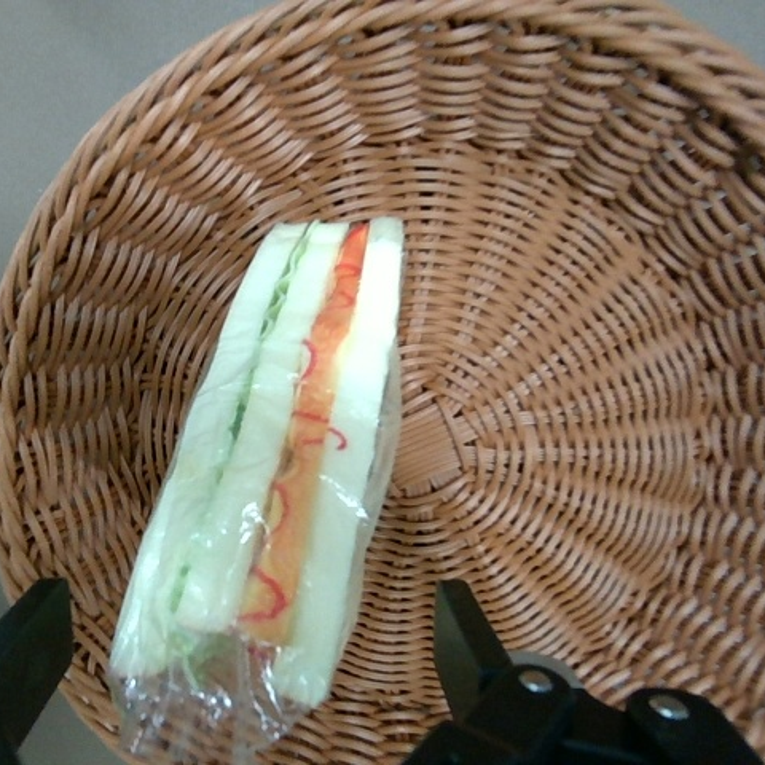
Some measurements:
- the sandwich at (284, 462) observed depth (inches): 5.9
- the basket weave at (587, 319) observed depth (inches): 8.6
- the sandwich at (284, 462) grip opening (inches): 2.1
